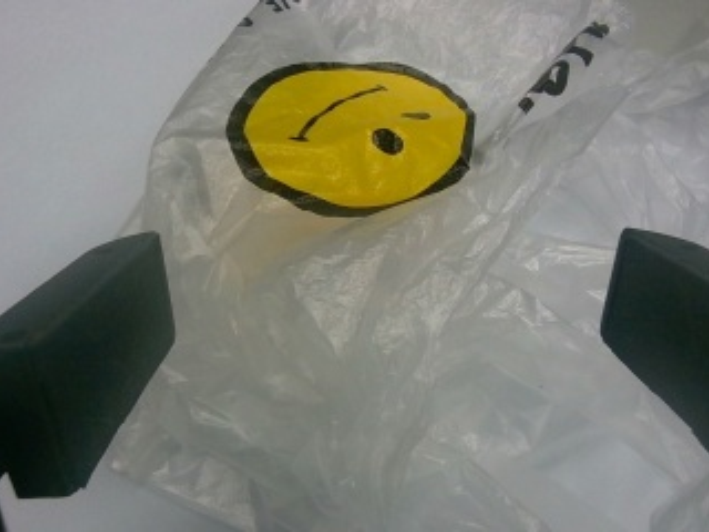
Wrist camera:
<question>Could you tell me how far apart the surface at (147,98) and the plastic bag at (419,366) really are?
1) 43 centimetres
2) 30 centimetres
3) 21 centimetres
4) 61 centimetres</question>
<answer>3</answer>
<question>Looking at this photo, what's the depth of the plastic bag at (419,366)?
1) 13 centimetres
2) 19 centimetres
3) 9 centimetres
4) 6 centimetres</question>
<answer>1</answer>
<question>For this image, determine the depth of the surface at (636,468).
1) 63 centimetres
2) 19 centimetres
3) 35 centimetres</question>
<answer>2</answer>
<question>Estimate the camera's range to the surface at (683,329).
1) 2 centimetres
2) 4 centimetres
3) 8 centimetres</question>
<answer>3</answer>
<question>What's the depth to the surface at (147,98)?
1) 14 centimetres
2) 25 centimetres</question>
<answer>2</answer>
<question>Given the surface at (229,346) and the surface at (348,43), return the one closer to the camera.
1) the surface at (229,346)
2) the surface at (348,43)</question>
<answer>1</answer>
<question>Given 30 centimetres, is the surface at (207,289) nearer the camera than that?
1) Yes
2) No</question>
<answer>1</answer>
